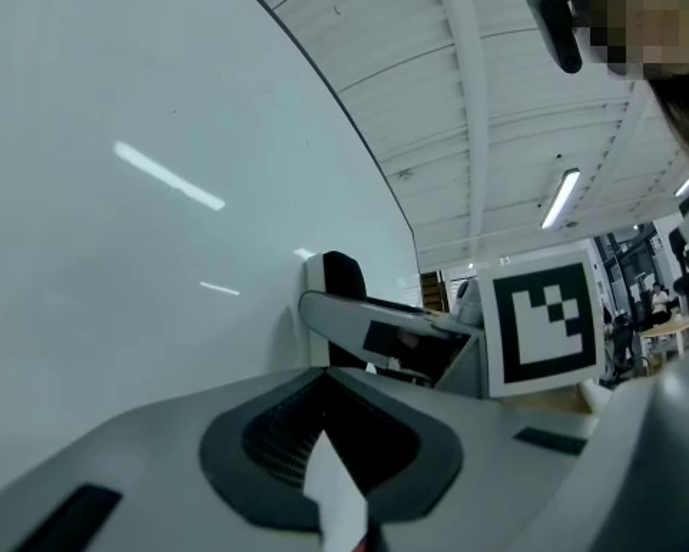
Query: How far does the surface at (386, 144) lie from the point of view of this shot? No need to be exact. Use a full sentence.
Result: Relative to the camera, the surface at (386, 144) sits at a depth of 1.8 meters.
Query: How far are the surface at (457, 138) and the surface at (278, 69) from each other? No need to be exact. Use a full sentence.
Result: The distance separating the surface at (457, 138) and the surface at (278, 69) is roughly 2.1 meters.
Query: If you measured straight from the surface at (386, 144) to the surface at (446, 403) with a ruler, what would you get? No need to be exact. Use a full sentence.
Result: The estimated distance from the surface at (446, 403) to the surface at (386, 144) is 2.2 meters.
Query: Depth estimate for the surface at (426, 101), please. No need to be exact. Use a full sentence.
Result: From the viewpoint of this photo, the surface at (426, 101) is 1.4 meters away.
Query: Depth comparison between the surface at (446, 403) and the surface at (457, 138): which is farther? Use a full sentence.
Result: In this photo, of the surface at (446, 403) and the surface at (457, 138), the more distant one is the surface at (457, 138).
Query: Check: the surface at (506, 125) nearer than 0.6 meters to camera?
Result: no
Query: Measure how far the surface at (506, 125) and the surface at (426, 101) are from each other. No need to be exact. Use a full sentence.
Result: The vector from the surface at (506, 125) to the surface at (426, 101) has a length of 0.8 meters.
